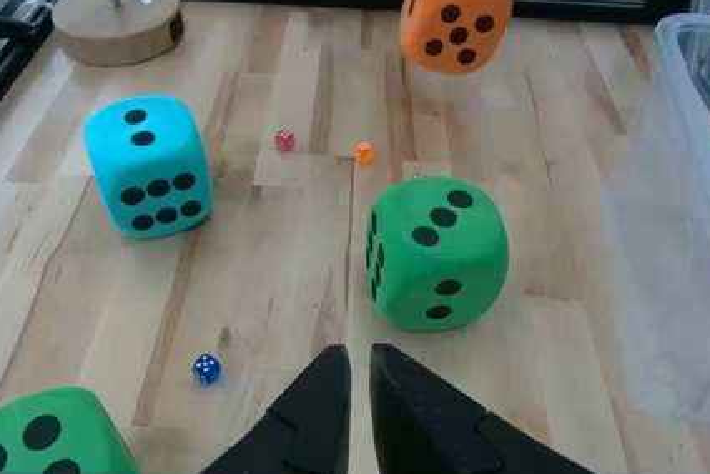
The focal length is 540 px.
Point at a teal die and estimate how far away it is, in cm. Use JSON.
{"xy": [143, 138], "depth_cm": 38.7}
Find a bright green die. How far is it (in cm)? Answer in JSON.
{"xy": [434, 223], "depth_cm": 33.8}
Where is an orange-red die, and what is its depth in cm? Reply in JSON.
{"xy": [458, 5], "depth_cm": 45.6}
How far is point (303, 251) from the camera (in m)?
0.42
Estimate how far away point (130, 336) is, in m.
0.38
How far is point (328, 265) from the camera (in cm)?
41.6
